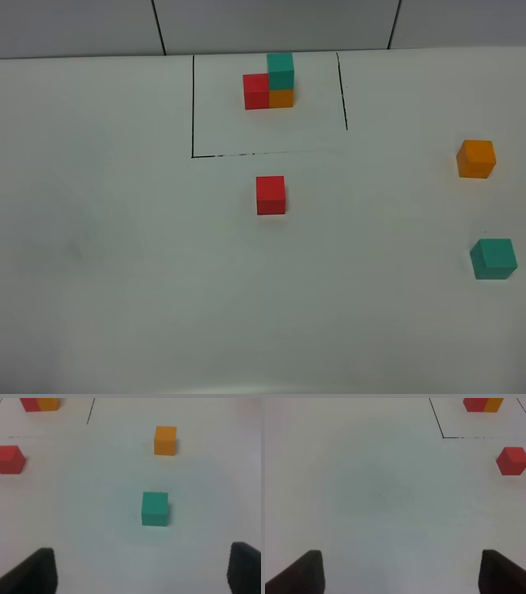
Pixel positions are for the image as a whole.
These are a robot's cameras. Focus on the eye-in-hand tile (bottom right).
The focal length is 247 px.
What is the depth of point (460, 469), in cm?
49.4
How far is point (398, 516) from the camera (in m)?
0.415
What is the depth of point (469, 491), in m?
0.461
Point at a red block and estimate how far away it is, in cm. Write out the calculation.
Position in the image: (512, 460)
Opposite edges: (510, 447), (510, 475)
Size in pixels = 475 - 447 = 28 px
Physical size ~ 5.5 cm
Distance from the camera = focal length * physical size / size in pixels = 247 * 5.5 / 28 = 48.5 cm
